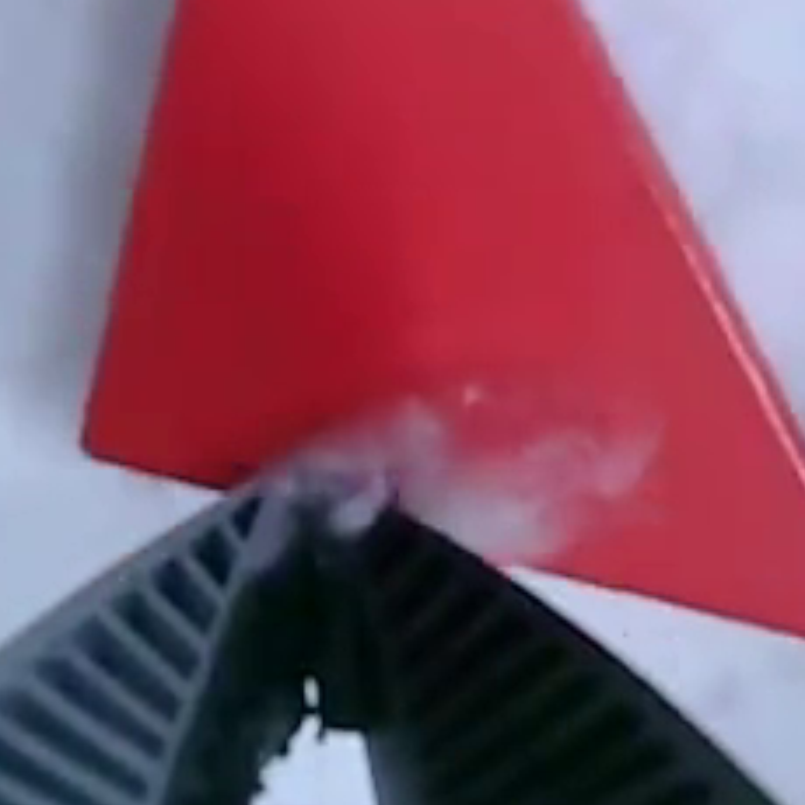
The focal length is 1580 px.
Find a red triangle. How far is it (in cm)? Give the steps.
Pixel: (411, 201)
Edges: (88, 409), (639, 127)
Size in pixels = sqrt((639 - 88)**2 + (409 - 127)**2) = 619 px
True size ~ 4.8 cm
Depth = focal length * true size / size in pixels = 1580 * 4.8 / 619 = 12.3 cm
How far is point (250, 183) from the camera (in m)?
0.115
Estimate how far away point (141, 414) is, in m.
0.124
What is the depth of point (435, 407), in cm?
12.0
